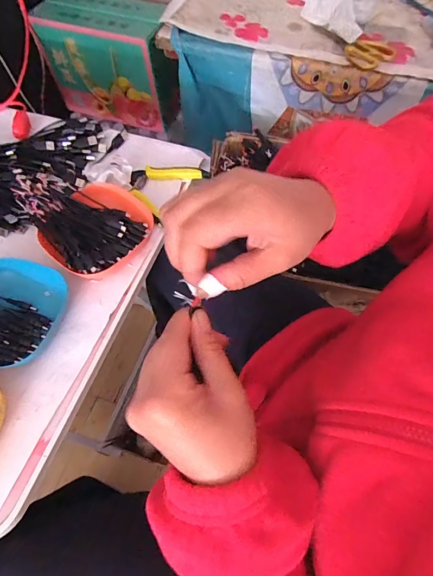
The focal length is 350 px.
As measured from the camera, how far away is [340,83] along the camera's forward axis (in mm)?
687

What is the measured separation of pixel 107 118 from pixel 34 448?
98.7 cm

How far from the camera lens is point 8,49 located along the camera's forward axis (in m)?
0.910

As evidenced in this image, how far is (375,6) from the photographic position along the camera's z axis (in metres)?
0.716

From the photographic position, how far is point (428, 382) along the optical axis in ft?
0.651

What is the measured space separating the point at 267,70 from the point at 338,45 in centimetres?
13.6

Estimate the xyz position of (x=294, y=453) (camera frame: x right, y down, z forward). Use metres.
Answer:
(0.057, 0.121, 0.236)

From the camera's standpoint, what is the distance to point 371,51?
66.9 cm

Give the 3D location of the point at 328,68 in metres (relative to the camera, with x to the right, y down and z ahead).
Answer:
(0.211, -0.403, 0.680)

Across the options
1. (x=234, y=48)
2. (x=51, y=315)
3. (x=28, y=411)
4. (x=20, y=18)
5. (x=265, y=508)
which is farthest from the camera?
(x=20, y=18)

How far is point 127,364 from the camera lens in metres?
0.946

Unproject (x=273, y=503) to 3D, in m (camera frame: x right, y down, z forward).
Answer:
(0.035, 0.130, 0.193)

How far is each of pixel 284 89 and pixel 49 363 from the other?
2.179ft

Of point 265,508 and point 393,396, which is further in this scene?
point 393,396

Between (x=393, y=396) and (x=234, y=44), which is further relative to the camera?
(x=234, y=44)

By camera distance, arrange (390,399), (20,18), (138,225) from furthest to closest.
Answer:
(20,18) → (138,225) → (390,399)

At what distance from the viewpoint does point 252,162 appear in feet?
2.256

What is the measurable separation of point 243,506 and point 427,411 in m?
0.122

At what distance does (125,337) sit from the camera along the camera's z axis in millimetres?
955

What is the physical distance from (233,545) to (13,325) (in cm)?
37.9

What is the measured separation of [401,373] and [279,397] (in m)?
0.197

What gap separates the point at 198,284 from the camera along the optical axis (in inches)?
9.04
